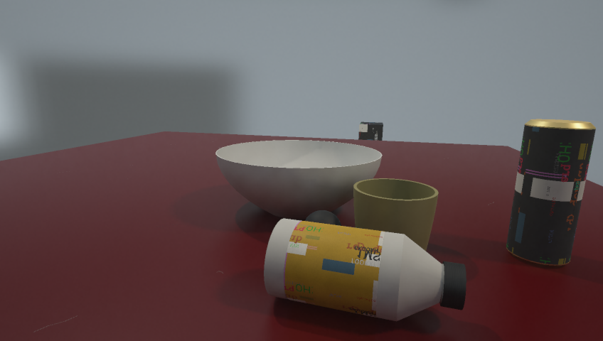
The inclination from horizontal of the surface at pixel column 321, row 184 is 69°.
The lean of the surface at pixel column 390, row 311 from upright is 23°.
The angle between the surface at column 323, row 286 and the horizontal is 88°.
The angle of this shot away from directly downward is 77°.
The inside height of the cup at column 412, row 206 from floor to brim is 6.1 centimetres.
